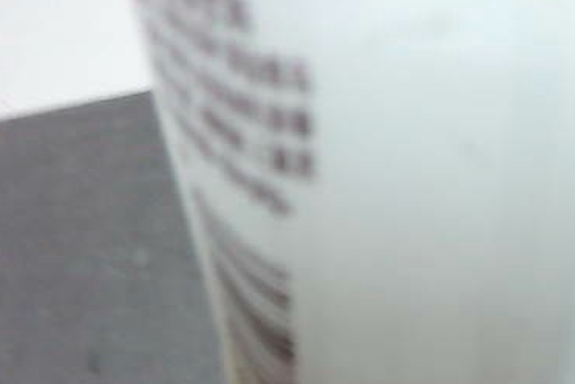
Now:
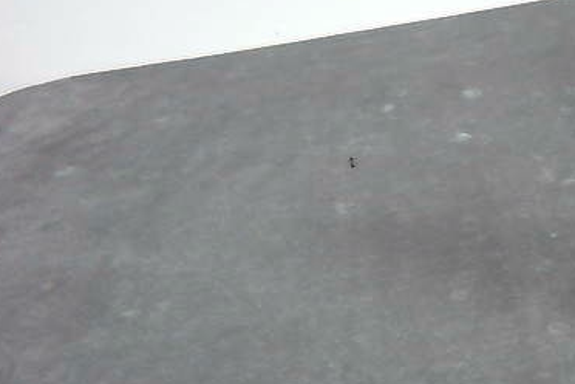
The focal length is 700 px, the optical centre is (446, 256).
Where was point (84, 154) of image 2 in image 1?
out of view
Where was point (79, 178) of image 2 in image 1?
out of view
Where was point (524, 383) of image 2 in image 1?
out of view
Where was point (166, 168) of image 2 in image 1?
out of view
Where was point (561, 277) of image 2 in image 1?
out of view
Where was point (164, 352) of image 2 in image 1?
out of view
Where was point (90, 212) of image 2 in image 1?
out of view
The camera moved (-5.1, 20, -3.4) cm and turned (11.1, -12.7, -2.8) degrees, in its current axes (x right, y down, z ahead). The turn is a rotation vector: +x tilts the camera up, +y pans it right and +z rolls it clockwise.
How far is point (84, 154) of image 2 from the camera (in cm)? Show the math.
In image 1: out of view, so can't triangulate
Depth by eye ≈ 52.0 cm
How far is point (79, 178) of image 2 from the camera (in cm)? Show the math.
In image 1: out of view, so can't triangulate
Depth by eye ≈ 48.5 cm
